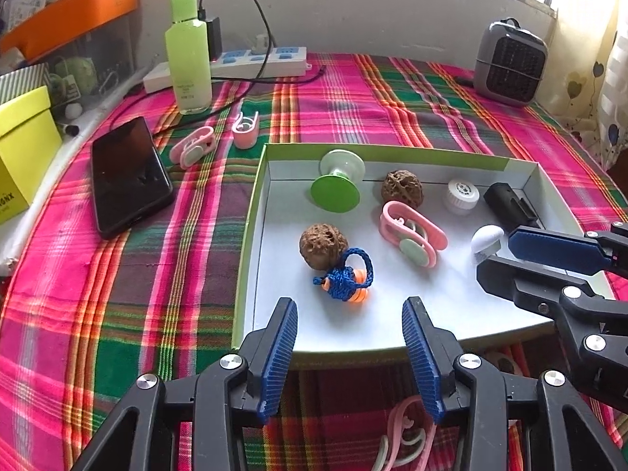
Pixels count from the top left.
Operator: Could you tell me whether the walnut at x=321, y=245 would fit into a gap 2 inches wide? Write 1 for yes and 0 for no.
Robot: 1
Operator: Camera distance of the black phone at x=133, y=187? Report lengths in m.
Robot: Roughly 0.197 meters from the viewpoint.
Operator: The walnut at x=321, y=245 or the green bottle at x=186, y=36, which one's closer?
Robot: The walnut is in front.
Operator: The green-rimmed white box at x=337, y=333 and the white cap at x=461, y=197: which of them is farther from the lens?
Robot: Looks like the white cap.
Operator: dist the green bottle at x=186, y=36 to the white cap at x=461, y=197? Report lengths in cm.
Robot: Estimated: 31.1 centimeters.
